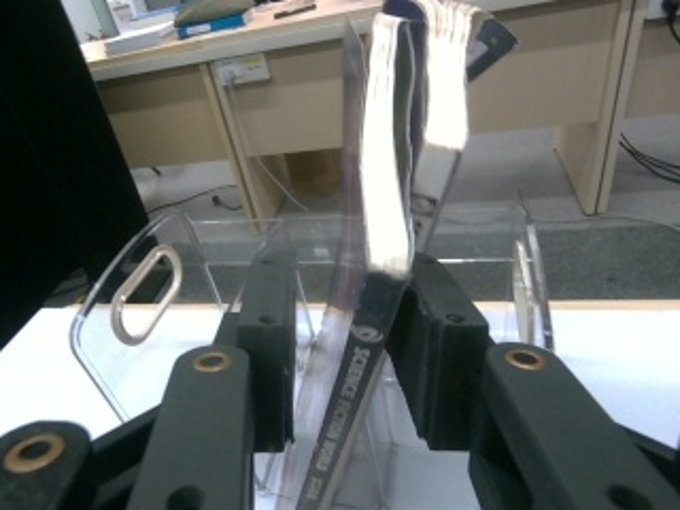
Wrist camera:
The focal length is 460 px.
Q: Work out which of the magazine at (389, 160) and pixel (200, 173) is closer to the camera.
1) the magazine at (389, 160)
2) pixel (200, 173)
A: 1
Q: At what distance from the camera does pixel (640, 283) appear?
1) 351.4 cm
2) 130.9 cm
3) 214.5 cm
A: 2
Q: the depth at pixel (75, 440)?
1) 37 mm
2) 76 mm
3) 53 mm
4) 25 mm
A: 3
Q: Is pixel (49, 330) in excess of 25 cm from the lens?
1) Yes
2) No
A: 1
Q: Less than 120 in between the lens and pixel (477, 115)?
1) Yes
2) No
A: 1
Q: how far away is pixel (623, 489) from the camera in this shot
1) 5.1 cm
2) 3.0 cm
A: 1
